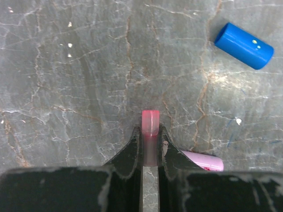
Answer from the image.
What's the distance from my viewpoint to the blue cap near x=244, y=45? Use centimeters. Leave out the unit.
10.2
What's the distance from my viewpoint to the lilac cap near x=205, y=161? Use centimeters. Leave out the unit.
14.2
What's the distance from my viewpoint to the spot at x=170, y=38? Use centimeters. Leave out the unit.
12.2
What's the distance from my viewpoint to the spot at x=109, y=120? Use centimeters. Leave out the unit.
15.6
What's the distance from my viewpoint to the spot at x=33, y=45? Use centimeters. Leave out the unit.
14.2
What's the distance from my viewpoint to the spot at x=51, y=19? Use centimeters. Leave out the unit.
13.2
